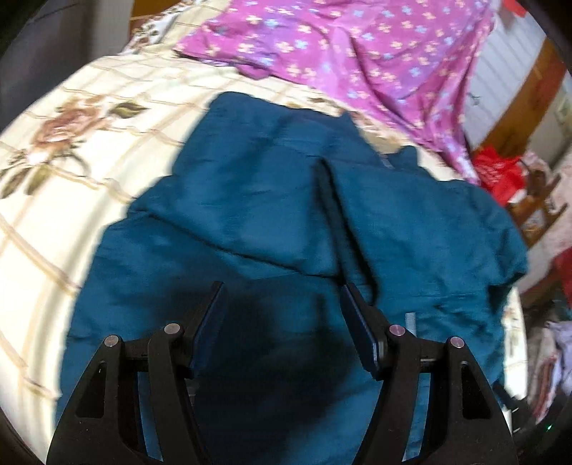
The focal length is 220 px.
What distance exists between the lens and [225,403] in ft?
0.33

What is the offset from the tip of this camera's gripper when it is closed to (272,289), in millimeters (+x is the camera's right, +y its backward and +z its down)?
(-8, -19, 4)

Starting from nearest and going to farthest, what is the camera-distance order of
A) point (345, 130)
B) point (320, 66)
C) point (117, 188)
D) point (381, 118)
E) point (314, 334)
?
point (314, 334) → point (117, 188) → point (345, 130) → point (320, 66) → point (381, 118)

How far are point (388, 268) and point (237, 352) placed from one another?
124 millimetres

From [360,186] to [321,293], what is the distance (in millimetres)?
91

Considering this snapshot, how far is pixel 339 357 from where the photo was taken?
13.3 centimetres

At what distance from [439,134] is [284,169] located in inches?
36.86

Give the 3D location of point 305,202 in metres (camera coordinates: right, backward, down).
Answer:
(0.017, -0.173, -0.025)

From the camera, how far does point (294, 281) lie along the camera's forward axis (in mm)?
158

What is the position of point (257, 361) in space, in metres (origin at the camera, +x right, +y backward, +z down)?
(-0.016, -0.120, 0.078)

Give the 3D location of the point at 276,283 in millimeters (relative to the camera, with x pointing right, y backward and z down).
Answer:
(-5, -154, 35)

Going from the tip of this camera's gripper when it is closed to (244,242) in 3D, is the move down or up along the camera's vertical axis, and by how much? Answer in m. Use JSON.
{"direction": "up", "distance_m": 0.029}

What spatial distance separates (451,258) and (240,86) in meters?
0.47

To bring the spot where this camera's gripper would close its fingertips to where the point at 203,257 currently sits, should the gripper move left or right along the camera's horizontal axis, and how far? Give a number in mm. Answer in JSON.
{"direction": "left", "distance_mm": 55}

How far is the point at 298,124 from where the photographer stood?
0.753 ft

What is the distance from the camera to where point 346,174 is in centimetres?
17.2

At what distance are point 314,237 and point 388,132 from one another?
20.63 inches

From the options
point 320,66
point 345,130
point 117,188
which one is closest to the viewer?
point 117,188

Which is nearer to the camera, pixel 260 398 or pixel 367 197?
pixel 260 398

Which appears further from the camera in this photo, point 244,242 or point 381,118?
point 381,118

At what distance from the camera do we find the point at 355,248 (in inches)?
6.30

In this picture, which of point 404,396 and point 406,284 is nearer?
point 404,396

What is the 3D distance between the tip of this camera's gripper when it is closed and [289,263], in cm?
2.8

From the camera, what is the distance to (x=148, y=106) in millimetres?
252

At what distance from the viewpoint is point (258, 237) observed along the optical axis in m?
0.15

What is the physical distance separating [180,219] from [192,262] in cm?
3.1

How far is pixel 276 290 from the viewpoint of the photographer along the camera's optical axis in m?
0.15
